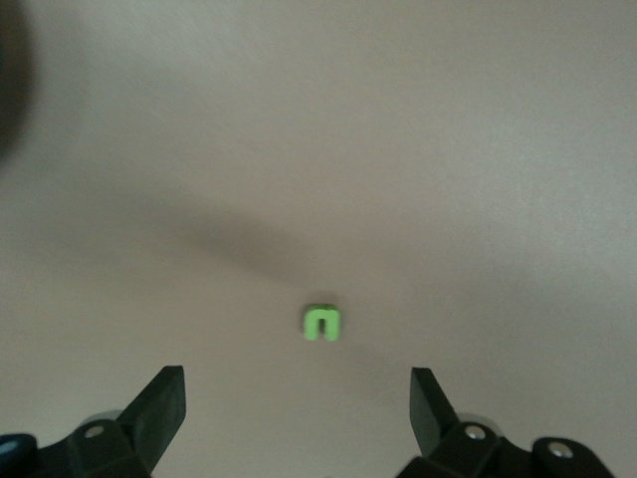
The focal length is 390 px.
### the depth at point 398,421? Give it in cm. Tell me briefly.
From the lens, point 398,421 is about 30.0 centimetres away.

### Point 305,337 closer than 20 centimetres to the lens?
no

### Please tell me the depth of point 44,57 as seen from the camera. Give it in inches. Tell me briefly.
The distance from the camera to point 44,57 is 9.1 inches.

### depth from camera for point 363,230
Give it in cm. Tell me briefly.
Point 363,230 has a depth from the camera of 25.9 centimetres.

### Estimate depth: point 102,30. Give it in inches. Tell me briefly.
Point 102,30 lies at roughly 9.0 inches from the camera.

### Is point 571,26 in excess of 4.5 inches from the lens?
yes

